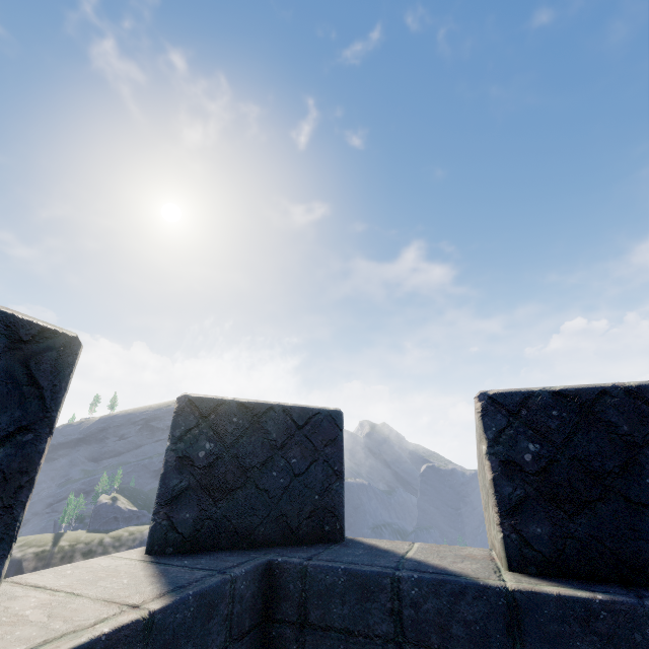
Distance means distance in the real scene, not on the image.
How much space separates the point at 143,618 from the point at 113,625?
0.37 ft

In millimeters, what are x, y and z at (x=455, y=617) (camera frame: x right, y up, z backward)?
(625, -1392, -1544)

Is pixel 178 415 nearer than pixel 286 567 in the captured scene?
No

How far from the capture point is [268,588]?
187 centimetres

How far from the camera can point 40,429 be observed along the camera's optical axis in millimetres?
1172

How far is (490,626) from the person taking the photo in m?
1.49

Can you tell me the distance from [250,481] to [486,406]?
170cm

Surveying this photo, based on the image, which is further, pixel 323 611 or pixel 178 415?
pixel 178 415

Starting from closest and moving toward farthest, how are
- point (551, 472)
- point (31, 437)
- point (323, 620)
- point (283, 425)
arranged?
point (31, 437), point (323, 620), point (551, 472), point (283, 425)

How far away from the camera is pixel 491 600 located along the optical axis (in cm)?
152

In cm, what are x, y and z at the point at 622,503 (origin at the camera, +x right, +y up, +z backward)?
(156, -94, -170)

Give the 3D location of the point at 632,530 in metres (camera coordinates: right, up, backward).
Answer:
(1.56, -1.05, -1.65)

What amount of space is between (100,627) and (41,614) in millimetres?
286

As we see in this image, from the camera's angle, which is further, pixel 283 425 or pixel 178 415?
pixel 283 425

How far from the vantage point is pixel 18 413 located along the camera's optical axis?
44.1 inches

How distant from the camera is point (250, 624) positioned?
169cm

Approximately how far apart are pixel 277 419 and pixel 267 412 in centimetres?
10

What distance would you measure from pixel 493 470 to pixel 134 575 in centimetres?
201

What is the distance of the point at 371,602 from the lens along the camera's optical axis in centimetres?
168

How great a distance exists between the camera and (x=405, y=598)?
164cm

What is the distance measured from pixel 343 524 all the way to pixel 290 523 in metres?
0.44

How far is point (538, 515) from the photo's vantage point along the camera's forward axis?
180 cm

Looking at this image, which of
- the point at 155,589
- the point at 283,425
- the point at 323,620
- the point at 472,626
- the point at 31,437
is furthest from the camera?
the point at 283,425
